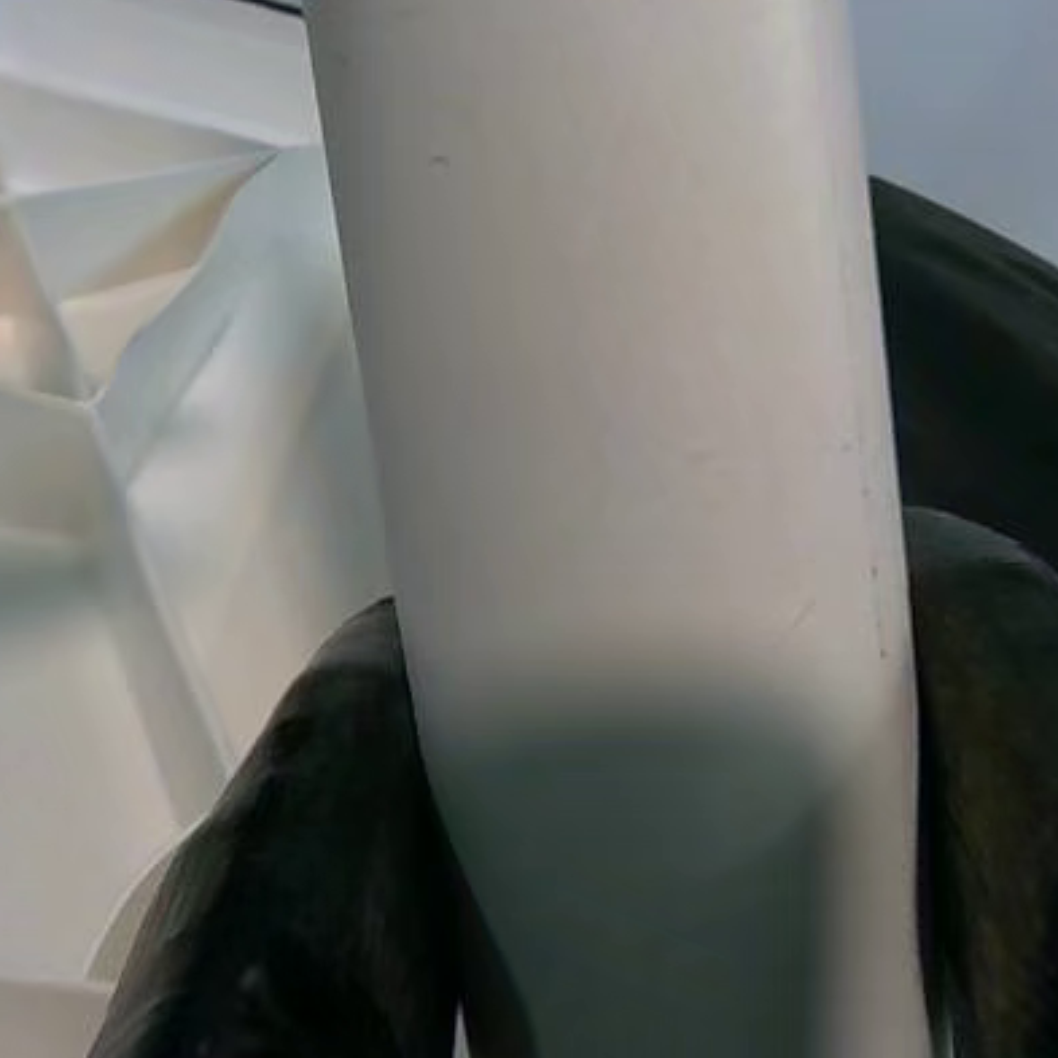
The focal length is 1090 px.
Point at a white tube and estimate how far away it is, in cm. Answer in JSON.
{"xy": [585, 44], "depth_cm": 6.3}
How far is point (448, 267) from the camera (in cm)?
6.5
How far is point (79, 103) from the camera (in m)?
0.353
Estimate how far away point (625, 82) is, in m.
0.063
